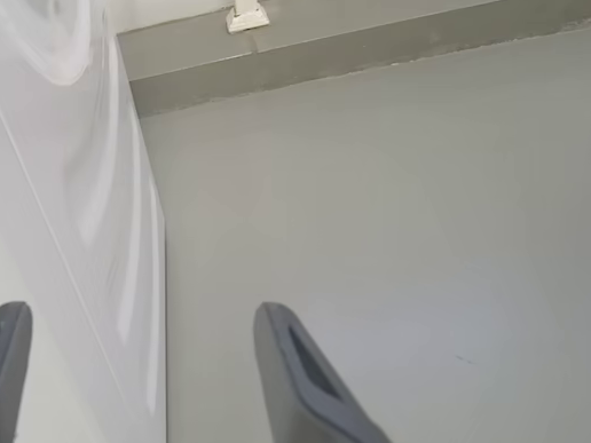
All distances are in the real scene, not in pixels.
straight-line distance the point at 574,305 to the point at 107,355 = 434 mm
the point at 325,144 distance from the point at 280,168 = 77 mm
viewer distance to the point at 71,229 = 294 mm
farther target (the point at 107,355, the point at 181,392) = The point at 181,392
